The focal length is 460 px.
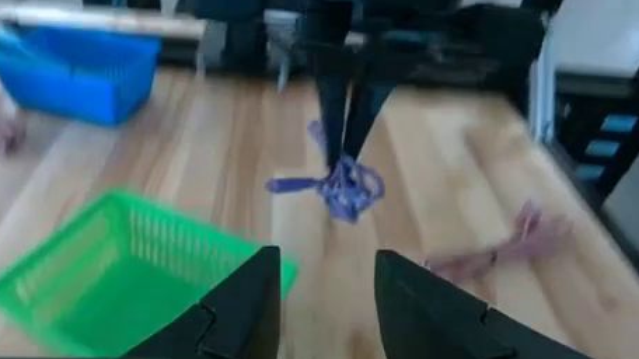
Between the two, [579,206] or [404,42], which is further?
[579,206]

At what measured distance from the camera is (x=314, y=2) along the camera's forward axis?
24.2cm

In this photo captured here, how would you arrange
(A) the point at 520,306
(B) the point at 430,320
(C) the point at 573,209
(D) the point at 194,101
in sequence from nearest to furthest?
(B) the point at 430,320 < (A) the point at 520,306 < (C) the point at 573,209 < (D) the point at 194,101

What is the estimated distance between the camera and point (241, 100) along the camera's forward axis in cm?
56.1

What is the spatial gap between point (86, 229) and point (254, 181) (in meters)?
0.174

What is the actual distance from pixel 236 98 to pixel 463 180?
28.3 centimetres

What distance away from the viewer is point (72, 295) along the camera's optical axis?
11.54 inches

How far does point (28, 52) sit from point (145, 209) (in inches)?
12.65

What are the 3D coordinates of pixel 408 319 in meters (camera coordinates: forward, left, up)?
(0.083, -0.016, -0.025)

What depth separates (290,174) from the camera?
1.500 ft

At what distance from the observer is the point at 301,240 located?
0.387 m

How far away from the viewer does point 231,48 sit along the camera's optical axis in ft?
1.973

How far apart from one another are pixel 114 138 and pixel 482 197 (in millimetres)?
385

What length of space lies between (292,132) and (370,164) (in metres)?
0.098

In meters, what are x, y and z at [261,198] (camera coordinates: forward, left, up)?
(0.422, 0.055, -0.018)

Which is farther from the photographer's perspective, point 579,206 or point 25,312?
point 579,206

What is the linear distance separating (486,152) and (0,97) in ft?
1.857

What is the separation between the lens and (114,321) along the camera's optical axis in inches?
11.59

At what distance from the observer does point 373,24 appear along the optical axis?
24.5cm

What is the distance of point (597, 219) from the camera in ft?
1.518

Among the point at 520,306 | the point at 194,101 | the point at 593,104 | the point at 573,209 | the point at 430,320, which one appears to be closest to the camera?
the point at 430,320

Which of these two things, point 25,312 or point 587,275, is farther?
point 587,275

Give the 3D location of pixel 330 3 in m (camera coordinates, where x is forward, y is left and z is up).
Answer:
(0.240, -0.005, 0.091)
